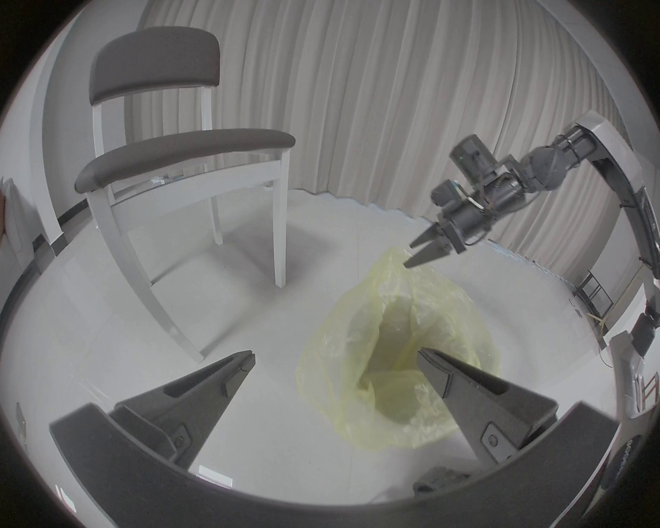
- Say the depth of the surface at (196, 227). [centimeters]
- 75.2 centimeters
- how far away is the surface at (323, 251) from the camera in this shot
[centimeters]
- 76.8 centimeters
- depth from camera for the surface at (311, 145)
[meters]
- 1.085 meters
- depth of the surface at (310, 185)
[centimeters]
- 123.6 centimeters
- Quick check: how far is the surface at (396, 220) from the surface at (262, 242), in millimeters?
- 902 millimeters
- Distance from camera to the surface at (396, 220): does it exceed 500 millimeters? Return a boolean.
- True
